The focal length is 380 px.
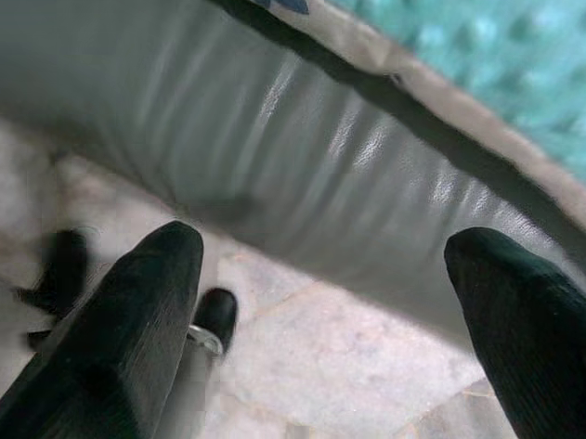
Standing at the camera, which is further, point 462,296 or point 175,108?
point 175,108

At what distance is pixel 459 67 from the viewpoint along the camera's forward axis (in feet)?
0.44

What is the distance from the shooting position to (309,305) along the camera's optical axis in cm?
66.0

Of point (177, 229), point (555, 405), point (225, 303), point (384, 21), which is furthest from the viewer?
point (225, 303)

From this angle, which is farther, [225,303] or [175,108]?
[225,303]

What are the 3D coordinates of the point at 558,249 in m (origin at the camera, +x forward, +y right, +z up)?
(0.212, 0.150, -0.017)

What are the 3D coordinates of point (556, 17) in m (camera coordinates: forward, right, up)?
(0.117, 0.083, 0.063)

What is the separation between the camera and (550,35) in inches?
4.70

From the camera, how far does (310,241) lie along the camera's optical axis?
0.23 m

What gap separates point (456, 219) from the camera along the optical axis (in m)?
0.21

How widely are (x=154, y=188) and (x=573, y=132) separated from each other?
21.9 cm

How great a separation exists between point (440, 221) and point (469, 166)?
34mm

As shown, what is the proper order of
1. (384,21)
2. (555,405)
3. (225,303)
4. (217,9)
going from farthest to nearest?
(225,303)
(217,9)
(384,21)
(555,405)

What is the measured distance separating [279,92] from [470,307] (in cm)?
15.5

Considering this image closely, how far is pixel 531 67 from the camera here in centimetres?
12.7

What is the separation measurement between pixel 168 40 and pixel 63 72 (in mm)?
62

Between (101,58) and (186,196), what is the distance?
0.291ft

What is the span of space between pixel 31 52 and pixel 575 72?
25.6cm

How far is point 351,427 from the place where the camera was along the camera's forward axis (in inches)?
26.05

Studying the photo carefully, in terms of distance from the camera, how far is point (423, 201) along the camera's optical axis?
0.21 meters

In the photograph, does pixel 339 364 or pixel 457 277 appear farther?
pixel 339 364

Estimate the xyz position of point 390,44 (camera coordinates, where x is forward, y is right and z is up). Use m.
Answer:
(0.139, 0.036, 0.065)

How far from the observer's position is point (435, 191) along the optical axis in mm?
210
